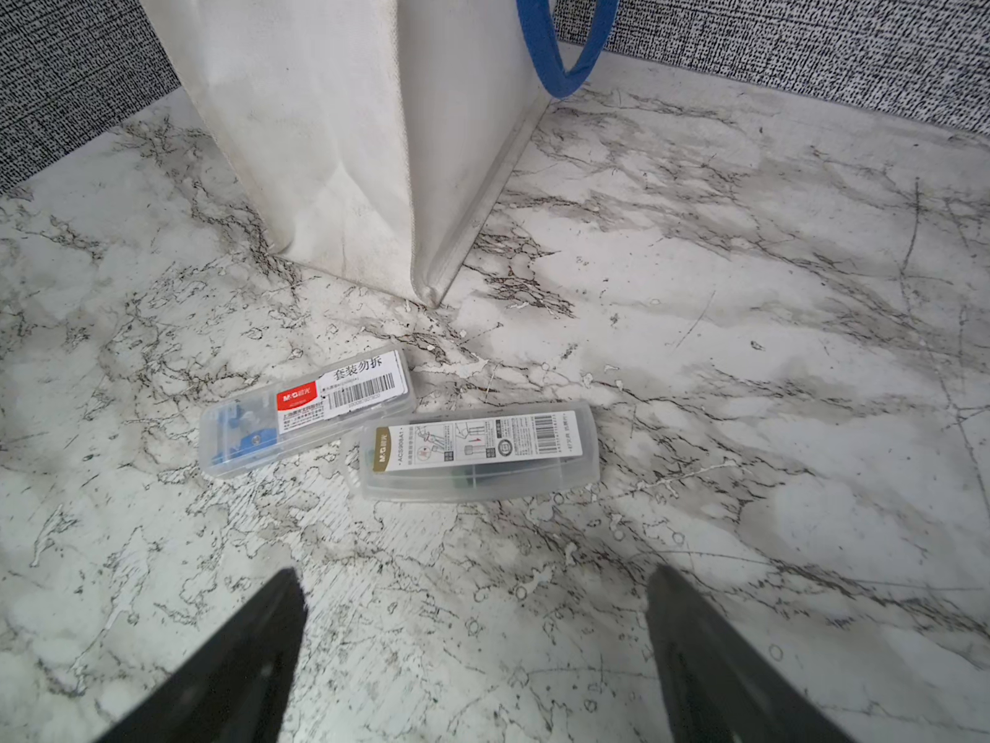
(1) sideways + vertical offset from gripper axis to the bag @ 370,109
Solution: left by 55 mm, then up by 100 mm
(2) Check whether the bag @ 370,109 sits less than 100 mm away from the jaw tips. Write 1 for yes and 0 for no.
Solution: 0
